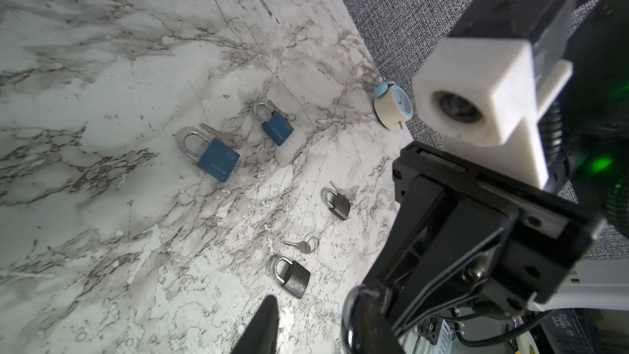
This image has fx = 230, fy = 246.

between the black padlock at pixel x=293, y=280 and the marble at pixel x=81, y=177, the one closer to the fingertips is the black padlock.
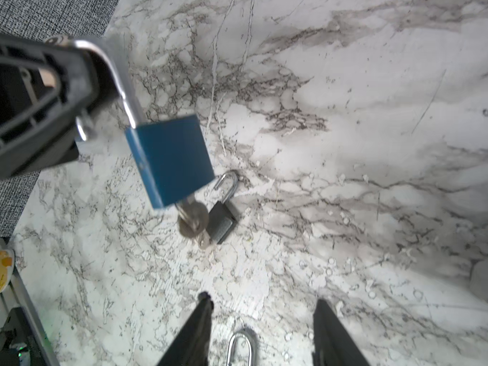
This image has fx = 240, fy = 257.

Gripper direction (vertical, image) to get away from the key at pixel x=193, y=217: down.
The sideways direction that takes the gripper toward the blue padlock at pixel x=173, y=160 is left.
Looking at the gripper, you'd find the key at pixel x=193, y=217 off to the left in this shot.
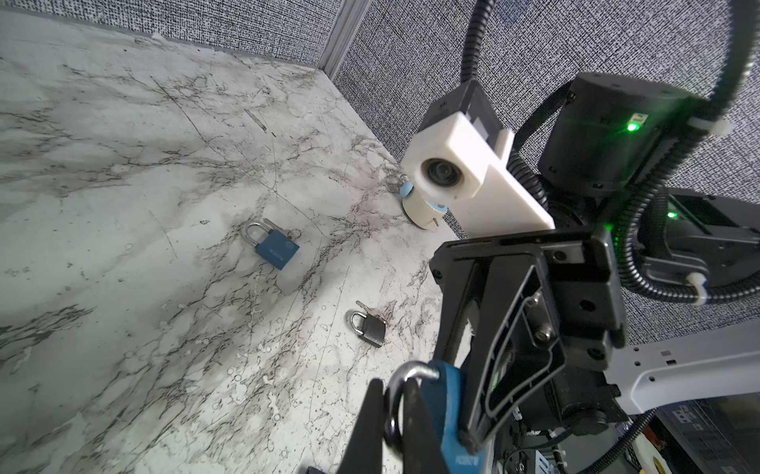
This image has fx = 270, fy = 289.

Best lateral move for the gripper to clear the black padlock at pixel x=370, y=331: right.
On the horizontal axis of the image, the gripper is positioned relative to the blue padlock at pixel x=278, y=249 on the right.
